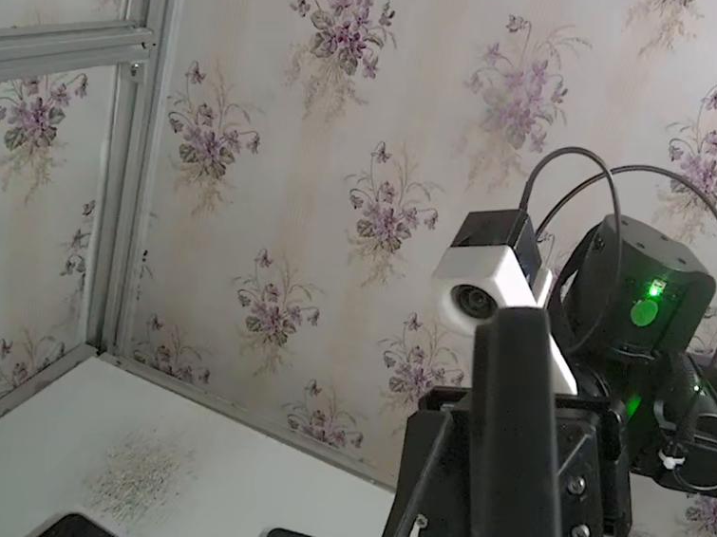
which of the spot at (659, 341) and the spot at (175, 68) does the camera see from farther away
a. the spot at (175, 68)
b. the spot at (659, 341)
a.

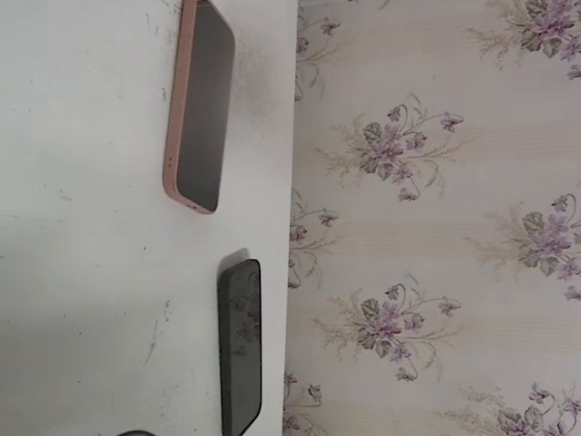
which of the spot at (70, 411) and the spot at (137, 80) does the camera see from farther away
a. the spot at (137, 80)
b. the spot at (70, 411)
a.

